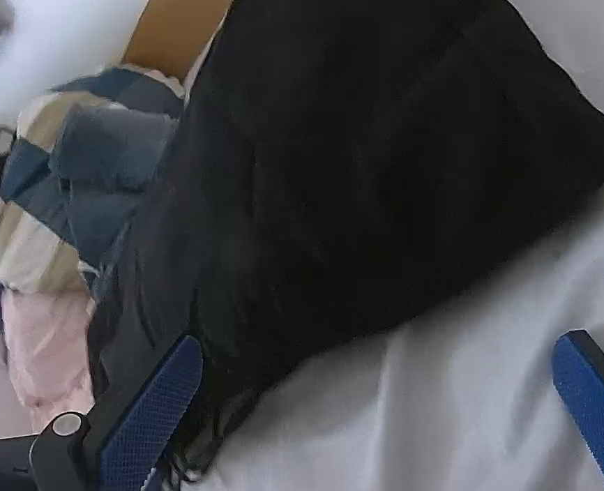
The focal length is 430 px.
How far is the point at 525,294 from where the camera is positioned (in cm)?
12.5

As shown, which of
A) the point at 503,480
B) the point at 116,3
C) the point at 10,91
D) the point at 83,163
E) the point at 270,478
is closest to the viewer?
the point at 503,480

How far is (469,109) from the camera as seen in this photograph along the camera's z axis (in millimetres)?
107

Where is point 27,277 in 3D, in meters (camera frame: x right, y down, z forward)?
(-0.610, 0.082, 0.803)

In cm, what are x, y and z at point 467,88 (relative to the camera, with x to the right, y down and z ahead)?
(4.5, -4.4, 10.7)

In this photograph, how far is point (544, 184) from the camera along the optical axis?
0.336 ft

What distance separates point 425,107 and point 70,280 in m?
0.896

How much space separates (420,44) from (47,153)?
1.002 meters

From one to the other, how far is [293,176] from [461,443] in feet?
0.344

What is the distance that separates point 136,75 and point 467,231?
3.792 feet

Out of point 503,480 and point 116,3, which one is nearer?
point 503,480

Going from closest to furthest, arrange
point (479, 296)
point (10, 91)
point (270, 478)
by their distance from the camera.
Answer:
point (479, 296) < point (270, 478) < point (10, 91)

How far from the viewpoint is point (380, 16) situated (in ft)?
0.390

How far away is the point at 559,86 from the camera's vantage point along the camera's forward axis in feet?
0.321

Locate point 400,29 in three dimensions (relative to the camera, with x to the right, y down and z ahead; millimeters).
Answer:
(29, -66, 116)

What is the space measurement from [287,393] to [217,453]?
0.330 ft

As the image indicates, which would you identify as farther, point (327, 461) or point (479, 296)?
point (327, 461)

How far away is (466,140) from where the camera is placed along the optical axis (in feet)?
0.357

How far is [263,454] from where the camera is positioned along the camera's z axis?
23.1 cm

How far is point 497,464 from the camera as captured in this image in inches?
4.43

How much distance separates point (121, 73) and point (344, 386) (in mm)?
1135

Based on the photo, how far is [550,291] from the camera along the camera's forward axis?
0.384ft
